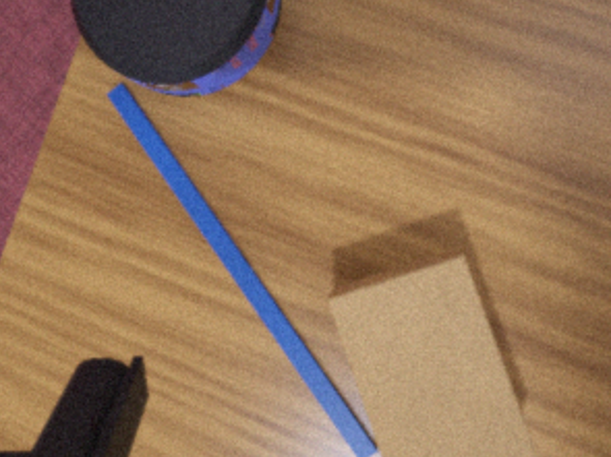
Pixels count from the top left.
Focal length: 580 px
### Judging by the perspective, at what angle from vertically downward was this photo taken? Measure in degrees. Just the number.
8

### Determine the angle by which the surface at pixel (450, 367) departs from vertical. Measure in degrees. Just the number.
90

